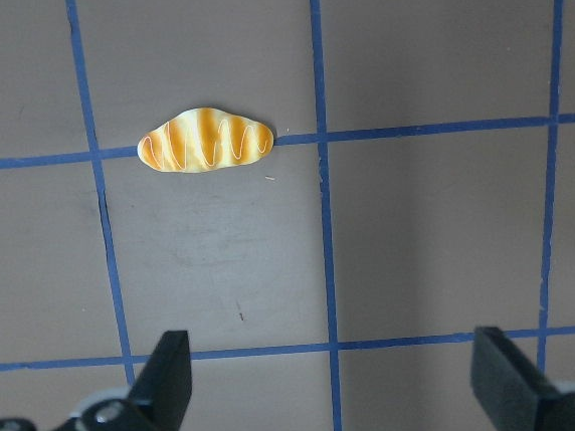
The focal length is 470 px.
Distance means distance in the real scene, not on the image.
The distance of point <166, 10> from point <532, 269> is about 0.47 meters.
In camera coordinates, point <532, 269> has a depth of 0.51 meters.
From where the picture was taken, point <542, 56> is about 0.46 meters away.
As for point <370, 362> and point <243, 29>, the farther away is point <370, 362>.
The vector from point <531, 344> to point <243, 29> has a length of 0.47 meters.
The range from the camera to point <166, 10> is 0.46 meters.
The estimated distance from point <250, 162> to point <542, 56> is 0.31 meters.
